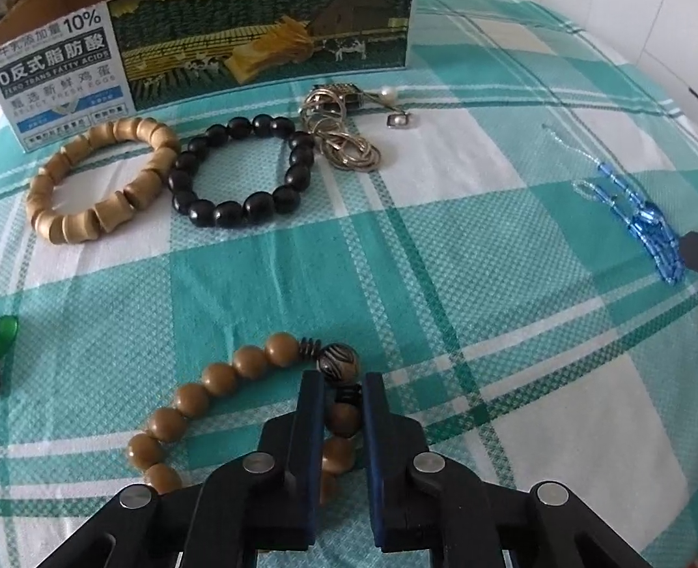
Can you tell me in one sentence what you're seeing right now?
My gripper is over a brown beaded bracelet on a green and white checked cloth, with two more bracelets, some metal rings, a blue beaded strand and a printed box further back.

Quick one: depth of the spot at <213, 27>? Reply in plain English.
In camera coordinates, the spot at <213, 27> has a depth of 182 mm.

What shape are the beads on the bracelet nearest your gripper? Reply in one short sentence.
Most of them are round, like little balls.

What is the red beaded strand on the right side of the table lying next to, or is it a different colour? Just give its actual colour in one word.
Blue

